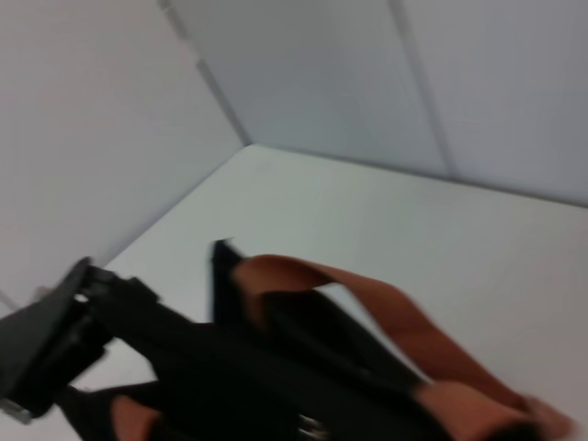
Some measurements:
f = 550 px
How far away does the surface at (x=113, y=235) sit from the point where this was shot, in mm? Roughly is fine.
~804 mm
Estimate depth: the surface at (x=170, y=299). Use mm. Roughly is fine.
~660 mm
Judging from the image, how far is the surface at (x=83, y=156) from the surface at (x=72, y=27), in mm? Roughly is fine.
~163 mm
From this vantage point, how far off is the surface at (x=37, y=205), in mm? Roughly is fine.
~731 mm
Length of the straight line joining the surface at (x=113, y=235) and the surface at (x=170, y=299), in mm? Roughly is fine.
~198 mm
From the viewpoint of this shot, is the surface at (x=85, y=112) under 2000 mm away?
yes
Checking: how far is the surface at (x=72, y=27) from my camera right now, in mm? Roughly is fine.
~697 mm
